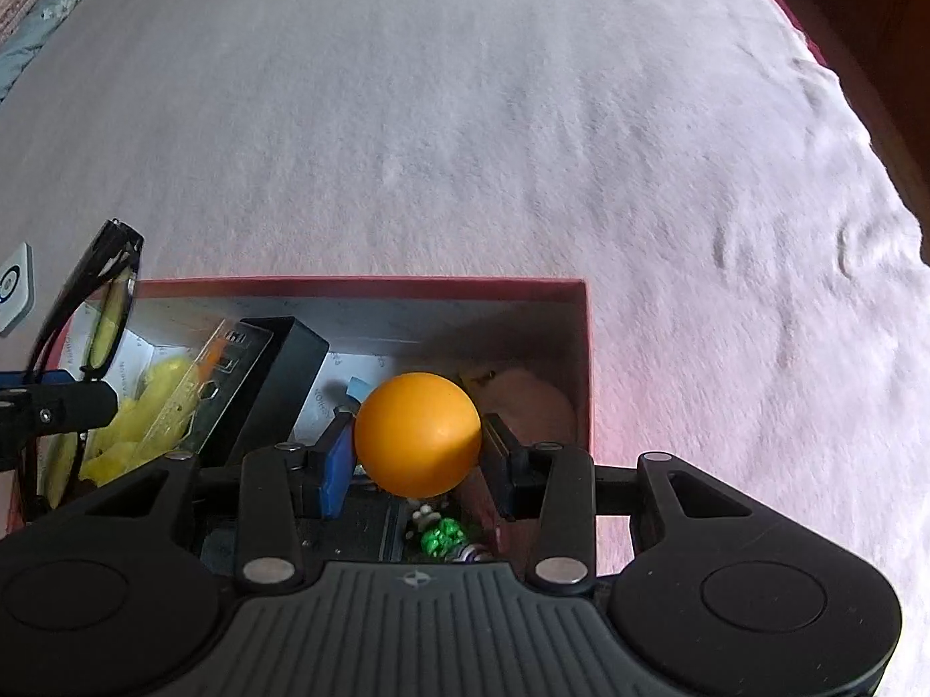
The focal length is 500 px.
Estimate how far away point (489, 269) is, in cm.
29.7
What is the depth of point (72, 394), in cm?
13.9
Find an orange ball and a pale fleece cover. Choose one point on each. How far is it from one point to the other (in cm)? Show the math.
Orange ball: at (417, 427), depth ≈ 12.4 cm
Pale fleece cover: at (476, 61), depth ≈ 37.8 cm
Gap across the image ≈ 24.0 cm
Depth gap = 37.8 - 12.4 = 25.4 cm
Distance = √(gap across the image² + depth gap²) = √(24.0² + 25.4²) = 34.9 cm
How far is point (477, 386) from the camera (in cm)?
23.0
